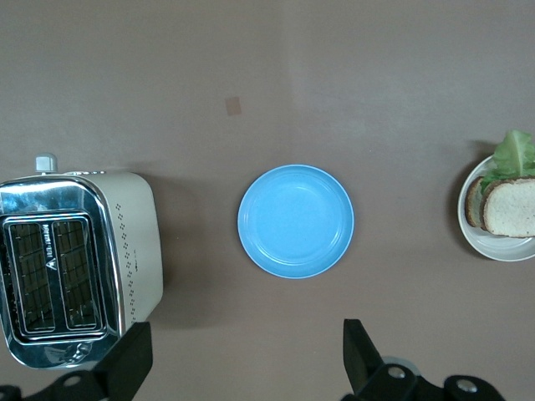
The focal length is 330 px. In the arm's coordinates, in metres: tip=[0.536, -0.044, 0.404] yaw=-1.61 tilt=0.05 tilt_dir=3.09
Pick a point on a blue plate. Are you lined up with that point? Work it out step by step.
Blue plate: at (296, 219)
Going straight down, the gripper lands at: (264, 207)
Gap right in the picture ≈ 0.056 m
Gap up in the picture ≈ -0.023 m
Picture right, in the arm's axes = (cos(yaw), sin(yaw)) = (cos(-1.61), sin(-1.61)) = (-0.039, -0.999)
Picture up, in the arm's axes = (-sin(yaw), cos(yaw)) = (0.999, -0.039)
Move = gap right × picture right + gap up × picture up = 0.056 × (-0.039, -0.999) + (-0.023) × (0.999, -0.039) = (-0.025, -0.055) m
New position = tip + move = (0.536, -0.044) + (-0.025, -0.055) = (0.511, -0.099) m
Length of the move = √((-0.025)² + (-0.055)²) = 0.060 m
Lined up (within 0.02 m)? 0.060 ≥ 0.02, so no
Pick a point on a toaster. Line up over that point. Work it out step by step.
Toaster: at (80, 252)
Going straight down, the gripper lands at: (264, 207)
Gap right in the picture ≈ -0.236 m
Gap up in the picture ≈ -0.032 m
Picture right, in the arm's axes = (cos(yaw), sin(yaw)) = (cos(-1.61), sin(-1.61)) = (-0.039, -0.999)
Picture up, in the arm's axes = (-sin(yaw), cos(yaw)) = (0.999, -0.039)
Move = gap right × picture right + gap up × picture up = -0.236 × (-0.039, -0.999) + (-0.032) × (0.999, -0.039) = (-0.023, 0.237) m
New position = tip + move = (0.536, -0.044) + (-0.023, 0.237) = (0.513, 0.193) m
Length of the move = √((-0.023)² + 0.237²) = 0.238 m
Lined up before the move (within 0.02 m)? 0.238 ≥ 0.02, so no
